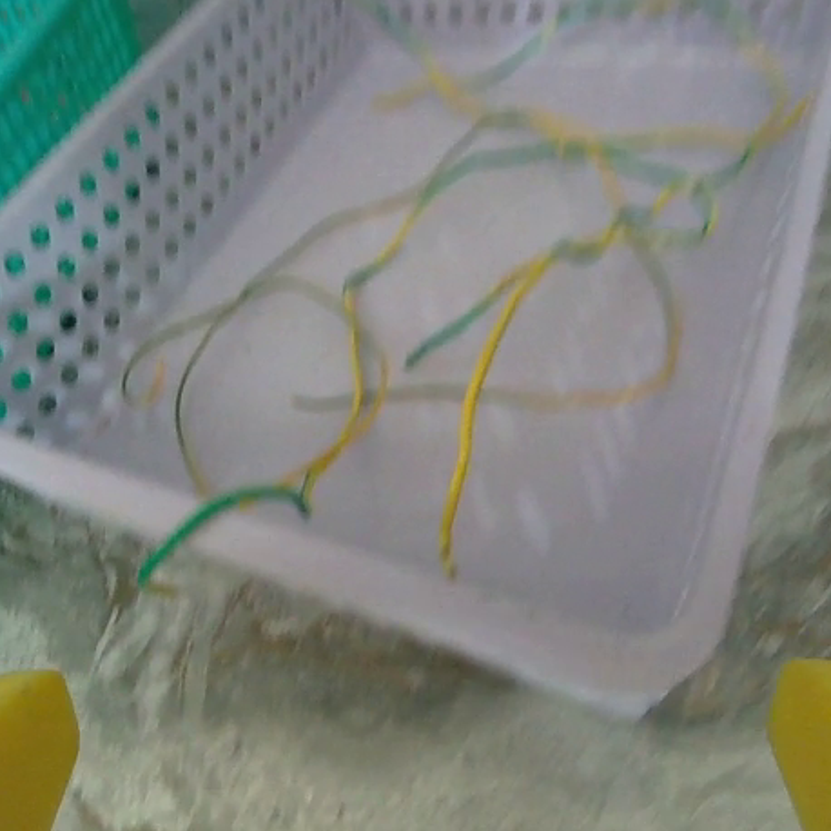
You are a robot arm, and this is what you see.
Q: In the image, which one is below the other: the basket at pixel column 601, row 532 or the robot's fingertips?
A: the robot's fingertips
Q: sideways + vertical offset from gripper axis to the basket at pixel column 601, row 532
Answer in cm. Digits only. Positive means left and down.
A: (-5.6, 4.8)
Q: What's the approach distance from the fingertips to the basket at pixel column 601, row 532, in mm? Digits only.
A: 113
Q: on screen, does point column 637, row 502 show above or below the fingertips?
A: above
